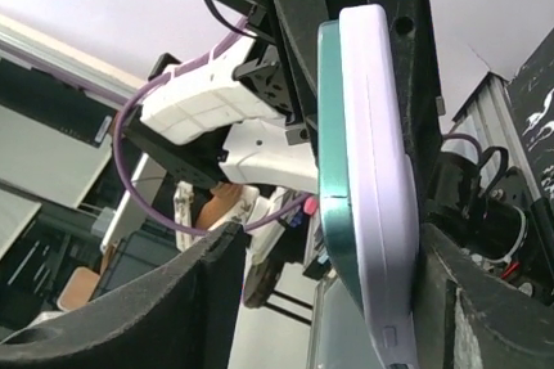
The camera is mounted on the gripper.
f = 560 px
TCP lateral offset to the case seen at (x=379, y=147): Right by 14 millimeters.
